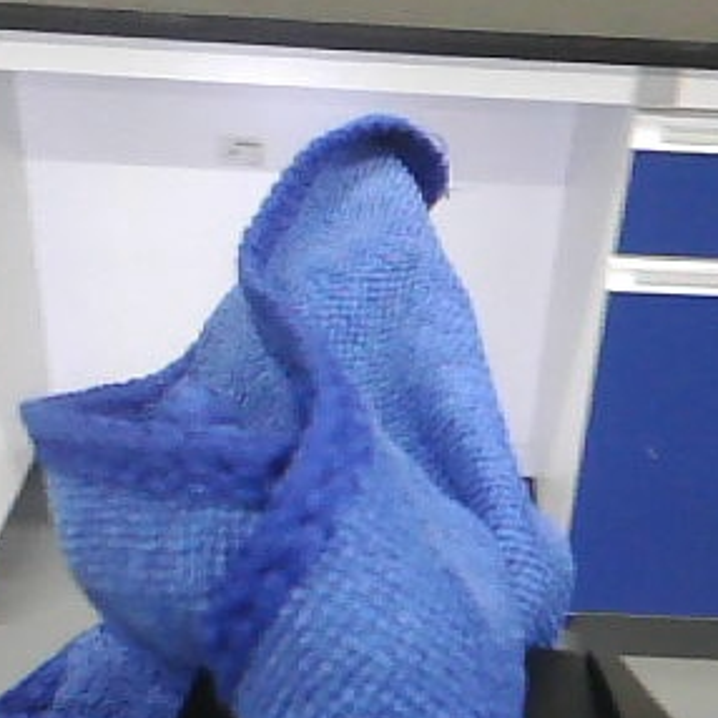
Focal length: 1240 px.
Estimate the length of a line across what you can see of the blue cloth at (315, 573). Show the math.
Physical size: about 5.0 cm
Endpoints: (61, 538), (566, 609)
Apparent size = sqrt((566 - 61)^2 + (609 - 538)^2) = 510 px
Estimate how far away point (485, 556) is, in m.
0.110
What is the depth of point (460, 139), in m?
1.532
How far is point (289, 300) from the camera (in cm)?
12.7
